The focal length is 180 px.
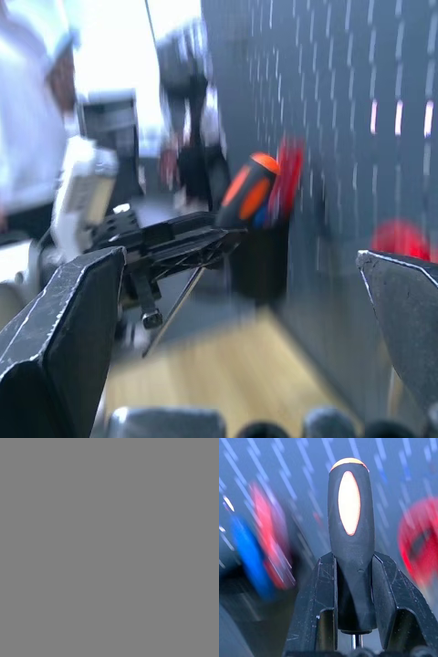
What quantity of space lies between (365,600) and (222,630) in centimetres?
35.8

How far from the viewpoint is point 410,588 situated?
0.066m

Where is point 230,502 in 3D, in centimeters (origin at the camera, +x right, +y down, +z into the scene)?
(-11.5, -5.3, 21.8)

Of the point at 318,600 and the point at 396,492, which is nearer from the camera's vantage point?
the point at 318,600

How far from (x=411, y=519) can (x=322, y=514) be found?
106mm

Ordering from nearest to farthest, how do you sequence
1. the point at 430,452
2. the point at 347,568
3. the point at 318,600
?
the point at 318,600 < the point at 347,568 < the point at 430,452

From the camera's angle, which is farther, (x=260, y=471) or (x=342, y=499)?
(x=260, y=471)

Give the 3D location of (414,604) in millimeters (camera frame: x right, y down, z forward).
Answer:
(30, 20, 60)

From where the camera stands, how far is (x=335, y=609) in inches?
2.48

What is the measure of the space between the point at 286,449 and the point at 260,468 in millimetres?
36

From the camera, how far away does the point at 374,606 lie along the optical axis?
0.275 ft

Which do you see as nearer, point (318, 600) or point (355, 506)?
point (318, 600)

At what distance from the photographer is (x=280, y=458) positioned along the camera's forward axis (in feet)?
0.627

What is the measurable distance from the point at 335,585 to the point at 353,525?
0.031m

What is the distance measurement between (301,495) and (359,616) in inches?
6.29

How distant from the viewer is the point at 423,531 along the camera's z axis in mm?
219

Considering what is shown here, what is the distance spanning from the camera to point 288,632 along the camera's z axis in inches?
2.22

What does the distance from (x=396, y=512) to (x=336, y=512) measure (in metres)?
0.145

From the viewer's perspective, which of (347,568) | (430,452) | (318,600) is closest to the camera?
(318,600)

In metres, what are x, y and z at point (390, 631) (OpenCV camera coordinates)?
(0.023, 0.031, 0.065)

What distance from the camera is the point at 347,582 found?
3.34 inches

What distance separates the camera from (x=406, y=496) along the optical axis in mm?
200

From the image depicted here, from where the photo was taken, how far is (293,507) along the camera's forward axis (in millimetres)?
212
